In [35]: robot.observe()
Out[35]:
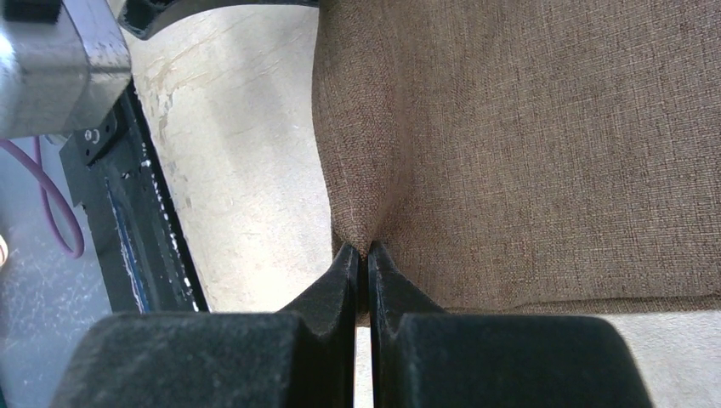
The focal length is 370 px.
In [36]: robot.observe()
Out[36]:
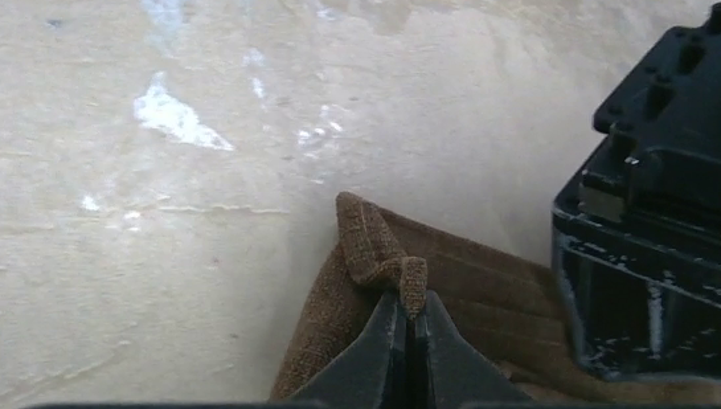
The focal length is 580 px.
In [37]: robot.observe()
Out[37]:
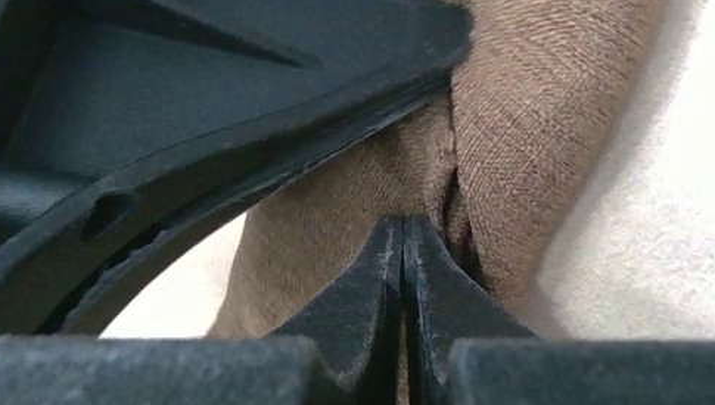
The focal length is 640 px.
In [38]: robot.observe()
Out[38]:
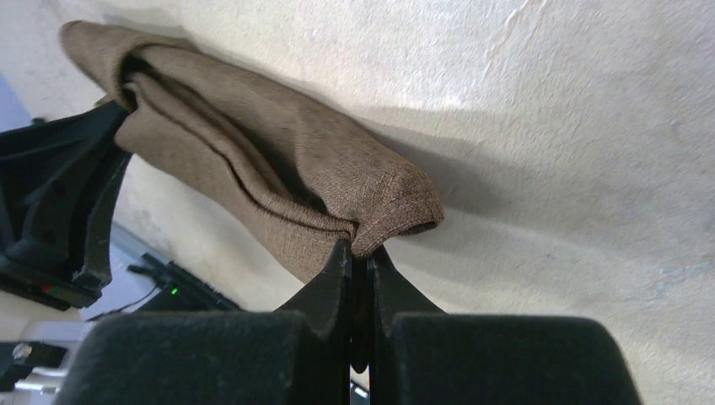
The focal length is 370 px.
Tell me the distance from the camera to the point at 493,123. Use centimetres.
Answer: 12.2 cm
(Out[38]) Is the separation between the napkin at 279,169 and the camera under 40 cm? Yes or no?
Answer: yes
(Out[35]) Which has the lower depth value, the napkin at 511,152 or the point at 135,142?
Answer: the napkin at 511,152
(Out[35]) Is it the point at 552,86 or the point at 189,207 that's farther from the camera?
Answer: the point at 189,207
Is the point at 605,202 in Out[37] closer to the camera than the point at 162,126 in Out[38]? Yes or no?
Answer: yes
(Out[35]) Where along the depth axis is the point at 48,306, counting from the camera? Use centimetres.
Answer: 39.8 cm
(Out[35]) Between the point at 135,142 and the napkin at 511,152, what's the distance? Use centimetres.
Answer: 31.1 cm
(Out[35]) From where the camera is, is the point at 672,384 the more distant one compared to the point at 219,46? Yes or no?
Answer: no
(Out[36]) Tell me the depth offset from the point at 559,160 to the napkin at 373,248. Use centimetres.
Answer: -4.8 cm
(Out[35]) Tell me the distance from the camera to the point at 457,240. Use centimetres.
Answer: 17.8 cm
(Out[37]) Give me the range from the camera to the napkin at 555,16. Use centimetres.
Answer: 10.9 cm
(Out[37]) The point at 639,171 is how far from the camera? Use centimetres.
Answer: 12.2 cm
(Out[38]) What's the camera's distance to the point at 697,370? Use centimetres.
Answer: 12.9 cm
